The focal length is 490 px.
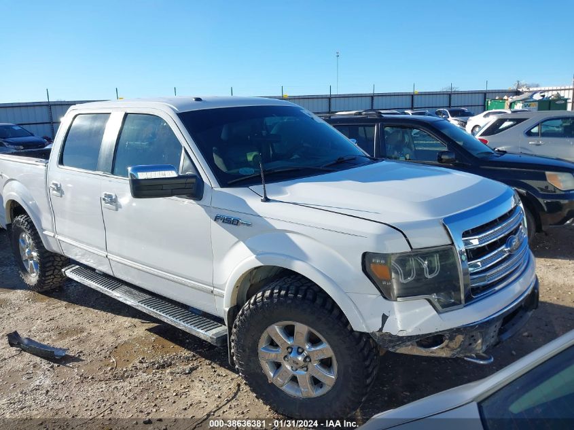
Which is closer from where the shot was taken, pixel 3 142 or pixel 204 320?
pixel 204 320

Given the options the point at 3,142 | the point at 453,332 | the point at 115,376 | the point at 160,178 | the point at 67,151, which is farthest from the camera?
the point at 3,142

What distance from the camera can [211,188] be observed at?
3.30 m

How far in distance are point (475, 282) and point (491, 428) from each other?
4.33 feet

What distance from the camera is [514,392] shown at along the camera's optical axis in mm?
1578

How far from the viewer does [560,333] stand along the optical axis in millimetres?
4148

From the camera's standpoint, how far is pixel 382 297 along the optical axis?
258cm

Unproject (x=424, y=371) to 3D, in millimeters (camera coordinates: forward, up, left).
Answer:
(3635, -1166, -1020)

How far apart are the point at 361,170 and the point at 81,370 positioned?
8.87 feet

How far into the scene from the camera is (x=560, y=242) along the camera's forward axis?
22.2ft

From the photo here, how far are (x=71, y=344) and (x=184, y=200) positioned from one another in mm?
1982

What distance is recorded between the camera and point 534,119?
1008 centimetres

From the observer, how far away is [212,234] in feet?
10.7

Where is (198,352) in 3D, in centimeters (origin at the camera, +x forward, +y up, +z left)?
(410, -116, 74)

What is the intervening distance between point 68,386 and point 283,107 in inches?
112

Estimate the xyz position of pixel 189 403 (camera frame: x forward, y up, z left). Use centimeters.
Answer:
(337, -130, 67)

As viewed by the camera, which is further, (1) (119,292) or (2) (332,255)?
(1) (119,292)

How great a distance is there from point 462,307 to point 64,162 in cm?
395

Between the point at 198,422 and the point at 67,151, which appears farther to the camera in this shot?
the point at 67,151

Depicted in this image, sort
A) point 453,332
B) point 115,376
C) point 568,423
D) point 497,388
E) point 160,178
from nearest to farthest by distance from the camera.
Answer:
point 568,423 < point 497,388 < point 453,332 < point 160,178 < point 115,376

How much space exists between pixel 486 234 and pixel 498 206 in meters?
0.30

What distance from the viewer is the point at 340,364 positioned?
2.73 metres

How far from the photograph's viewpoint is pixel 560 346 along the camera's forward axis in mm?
1620
